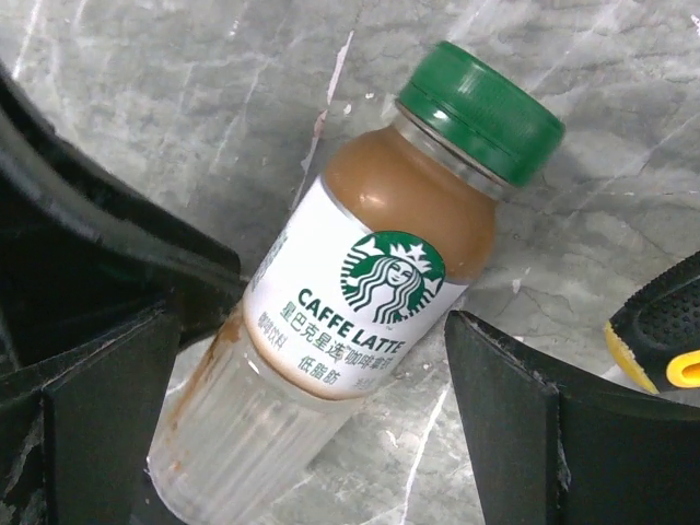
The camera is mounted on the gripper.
Is it untrue that the bottle at pixel (377, 256) is not right of the yellow-and-black screwdriver at pixel (697, 328)? Format: JSON
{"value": "no"}
If this picture were rotated 180 degrees, would the yellow-and-black screwdriver at pixel (697, 328) end up to the right or left of the bottle at pixel (377, 256)? Format: JSON
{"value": "left"}
